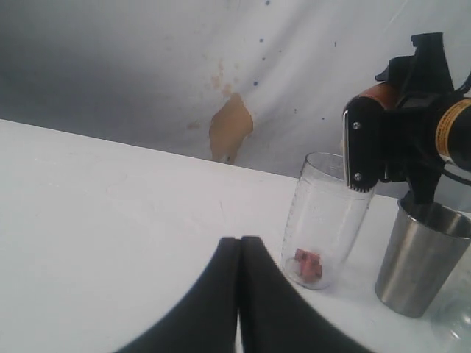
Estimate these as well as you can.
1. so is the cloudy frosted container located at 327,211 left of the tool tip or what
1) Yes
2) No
2
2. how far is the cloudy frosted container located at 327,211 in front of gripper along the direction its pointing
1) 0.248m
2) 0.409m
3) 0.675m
1
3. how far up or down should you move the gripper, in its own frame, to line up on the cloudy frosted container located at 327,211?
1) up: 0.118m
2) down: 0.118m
2
